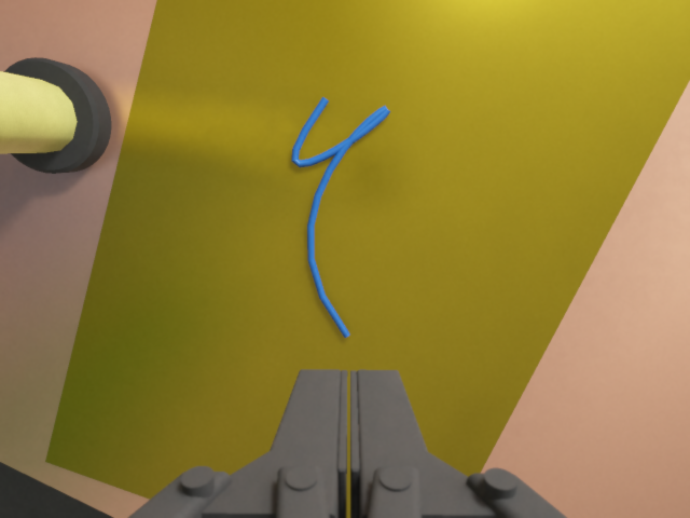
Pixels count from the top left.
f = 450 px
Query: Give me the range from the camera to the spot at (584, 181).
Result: 37.2 cm
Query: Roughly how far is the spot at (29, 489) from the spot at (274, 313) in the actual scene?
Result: 155.4 cm
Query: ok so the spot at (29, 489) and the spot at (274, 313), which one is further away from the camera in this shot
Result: the spot at (29, 489)
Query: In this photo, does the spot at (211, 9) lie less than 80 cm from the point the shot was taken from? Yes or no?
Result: yes
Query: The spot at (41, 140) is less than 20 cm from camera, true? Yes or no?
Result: no
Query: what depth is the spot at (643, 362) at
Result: 40.6 cm
